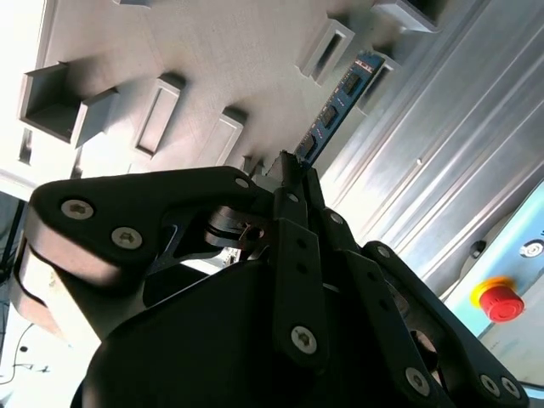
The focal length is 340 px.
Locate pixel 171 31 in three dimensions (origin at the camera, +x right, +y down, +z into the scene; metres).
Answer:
(-0.063, -0.107, 0.212)

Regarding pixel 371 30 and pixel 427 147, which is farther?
pixel 427 147

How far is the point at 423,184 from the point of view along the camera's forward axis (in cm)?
27.3

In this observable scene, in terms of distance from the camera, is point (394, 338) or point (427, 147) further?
point (427, 147)

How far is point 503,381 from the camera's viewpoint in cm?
8.5

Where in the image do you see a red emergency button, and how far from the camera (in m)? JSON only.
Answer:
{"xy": [498, 299], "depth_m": 0.260}

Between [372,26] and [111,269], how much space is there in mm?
212

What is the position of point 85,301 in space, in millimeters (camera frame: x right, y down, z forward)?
(-39, 21, 70)

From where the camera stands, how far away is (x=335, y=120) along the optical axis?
147 mm

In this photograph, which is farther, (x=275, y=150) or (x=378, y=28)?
(x=275, y=150)

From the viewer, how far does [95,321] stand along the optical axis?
67mm

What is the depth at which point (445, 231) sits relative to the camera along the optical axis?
0.968 feet

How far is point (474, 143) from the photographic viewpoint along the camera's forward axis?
0.838ft

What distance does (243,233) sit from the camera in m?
0.115

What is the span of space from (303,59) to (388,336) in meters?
0.186

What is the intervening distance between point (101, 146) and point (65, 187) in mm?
196

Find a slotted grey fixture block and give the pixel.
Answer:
(377, 72)

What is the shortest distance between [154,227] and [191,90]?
172 millimetres

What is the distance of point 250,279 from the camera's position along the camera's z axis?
0.083 m
